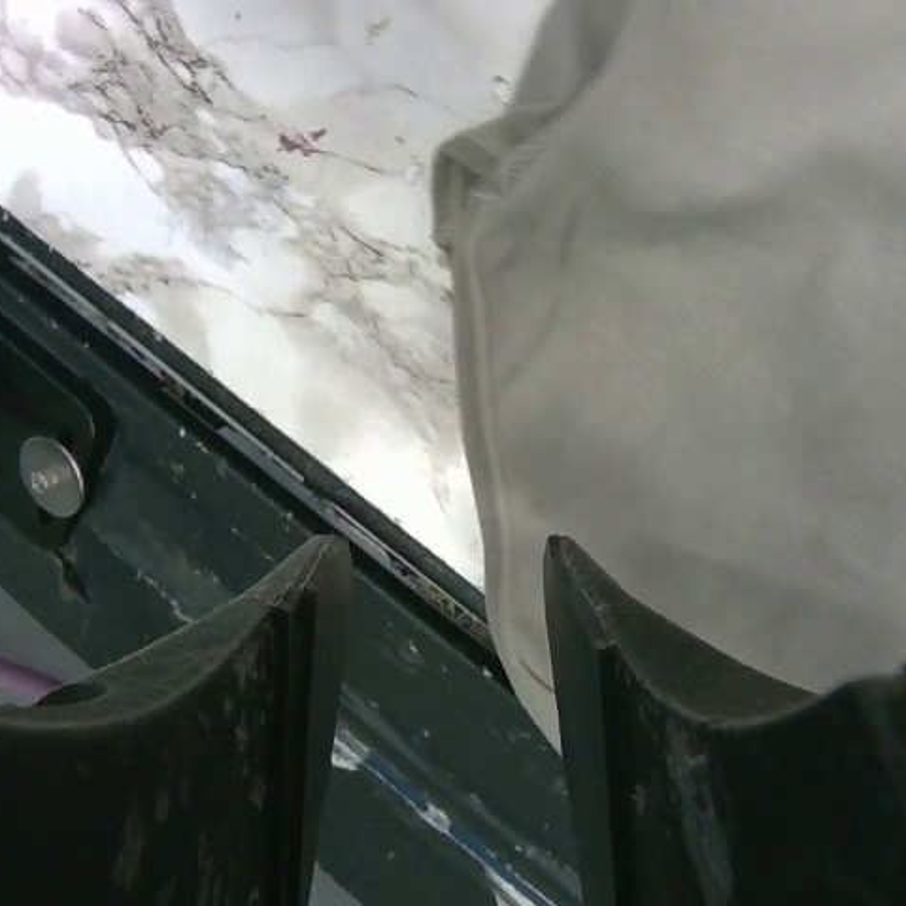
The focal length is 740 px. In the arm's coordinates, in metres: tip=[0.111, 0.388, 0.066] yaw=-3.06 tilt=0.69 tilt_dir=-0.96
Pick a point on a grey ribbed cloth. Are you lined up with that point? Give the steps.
Grey ribbed cloth: pixel (757, 240)
Going straight down, the gripper lands at: (533, 478)
Offset right in the picture: about 0.052 m
Offset up in the picture: about 0.059 m
Picture right, in the arm's axes = (cos(yaw), sin(yaw)) = (cos(-3.06), sin(-3.06)) = (-0.997, -0.082)
Picture up, in the arm's axes = (-sin(yaw), cos(yaw)) = (0.082, -0.997)
Move = offset right * picture right + offset up * picture up = 0.052 * (-0.997, -0.082) + 0.059 * (0.082, -0.997) = (-0.047, -0.063) m
Goal = tip + move = (0.111, 0.388) + (-0.047, -0.063) = (0.064, 0.325) m
Distance to move = sqrt((-0.047)^2 + (-0.063)^2) = 0.079 m
Lined up (within 0.02 m)? 0.079 >= 0.02, so no
